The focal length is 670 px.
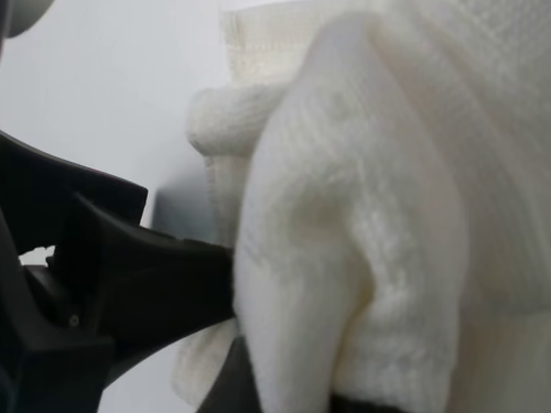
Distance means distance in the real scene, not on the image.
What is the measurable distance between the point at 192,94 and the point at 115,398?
140mm

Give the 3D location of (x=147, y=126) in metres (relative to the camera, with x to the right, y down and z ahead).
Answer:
(-0.051, -0.032, 0.264)

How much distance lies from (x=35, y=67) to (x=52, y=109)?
1.06 inches

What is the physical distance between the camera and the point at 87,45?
29.5cm

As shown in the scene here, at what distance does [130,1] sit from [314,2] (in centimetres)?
10.4

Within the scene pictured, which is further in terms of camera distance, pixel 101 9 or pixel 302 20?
pixel 101 9

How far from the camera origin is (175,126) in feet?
0.817

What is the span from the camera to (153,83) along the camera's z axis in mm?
259

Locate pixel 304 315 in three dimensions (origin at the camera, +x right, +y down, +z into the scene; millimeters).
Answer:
(4, 14, 88)

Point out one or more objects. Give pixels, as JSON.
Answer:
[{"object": "towel", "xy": [384, 198]}]

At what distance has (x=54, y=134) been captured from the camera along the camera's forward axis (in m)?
0.324

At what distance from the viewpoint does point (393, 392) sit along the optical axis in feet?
0.290

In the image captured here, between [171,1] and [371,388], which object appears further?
[171,1]

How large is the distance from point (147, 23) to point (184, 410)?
14.8 centimetres

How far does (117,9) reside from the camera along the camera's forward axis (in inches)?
10.81

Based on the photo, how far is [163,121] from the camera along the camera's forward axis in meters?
0.255

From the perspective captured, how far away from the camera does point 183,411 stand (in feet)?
0.840

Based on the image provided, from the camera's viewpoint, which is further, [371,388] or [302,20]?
[302,20]
